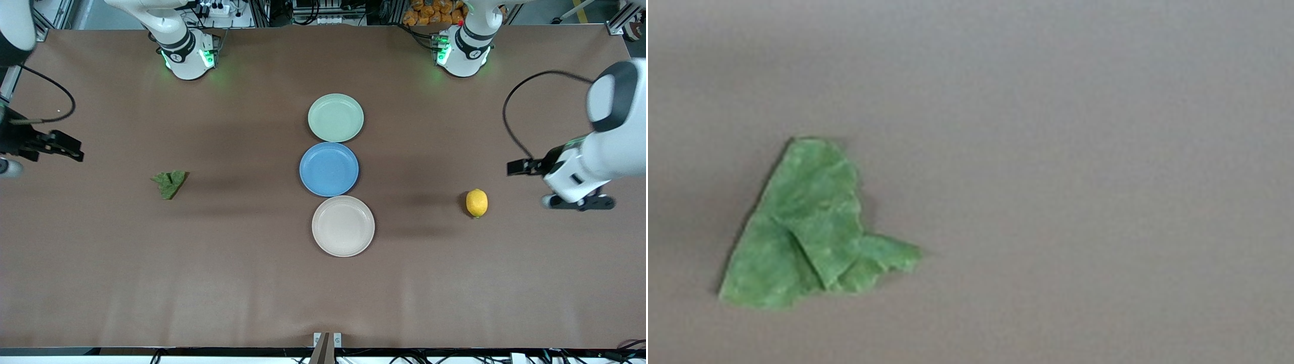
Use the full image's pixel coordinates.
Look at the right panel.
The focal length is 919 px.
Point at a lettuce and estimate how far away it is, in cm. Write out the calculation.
Position in the image: (807, 225)
Edges: (721, 298), (861, 196)
Span in pixels = √((861 − 721)² + (298 − 196)²) = 173 px
Physical span ≈ 10.8 cm
Depth = focal length × physical span / span in pixels = 919 × 10.8 / 173 = 57.4 cm
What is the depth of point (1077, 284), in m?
0.578
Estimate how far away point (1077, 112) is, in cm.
55.8
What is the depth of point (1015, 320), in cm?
58.1
